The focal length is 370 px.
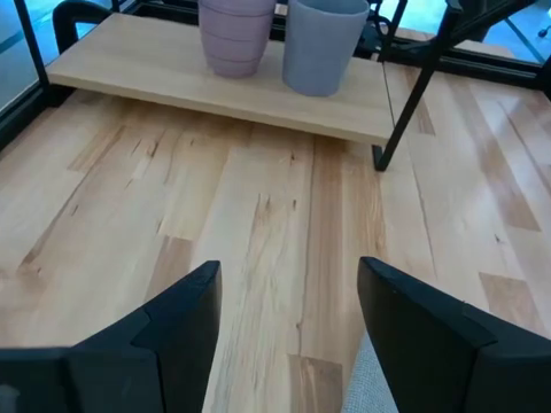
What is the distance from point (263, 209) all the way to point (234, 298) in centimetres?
10.6

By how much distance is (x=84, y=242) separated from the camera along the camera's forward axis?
1.017 ft

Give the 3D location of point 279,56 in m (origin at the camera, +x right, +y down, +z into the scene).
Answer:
(0.005, -0.206, 0.514)

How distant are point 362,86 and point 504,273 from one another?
274 millimetres

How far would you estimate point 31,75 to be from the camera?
72.61 inches

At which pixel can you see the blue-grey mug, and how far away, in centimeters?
(325,43), 39.7 centimeters

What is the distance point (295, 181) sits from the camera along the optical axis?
0.409m

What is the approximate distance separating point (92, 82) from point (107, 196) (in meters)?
0.146

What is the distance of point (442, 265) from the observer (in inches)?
14.19

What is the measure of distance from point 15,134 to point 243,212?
0.862ft

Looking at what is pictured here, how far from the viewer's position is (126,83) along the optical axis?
409 millimetres

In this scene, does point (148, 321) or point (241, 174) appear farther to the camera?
point (241, 174)

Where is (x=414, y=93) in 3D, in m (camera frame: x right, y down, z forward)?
(0.137, -0.112, 0.377)

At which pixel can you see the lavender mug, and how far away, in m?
[235, 28], 0.397 m

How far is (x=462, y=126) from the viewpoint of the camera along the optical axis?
55.3 cm

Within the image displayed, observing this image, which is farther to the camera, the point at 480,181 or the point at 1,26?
the point at 1,26

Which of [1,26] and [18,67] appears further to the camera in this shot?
[1,26]

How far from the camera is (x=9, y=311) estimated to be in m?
0.258

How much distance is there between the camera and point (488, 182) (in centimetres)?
46.6
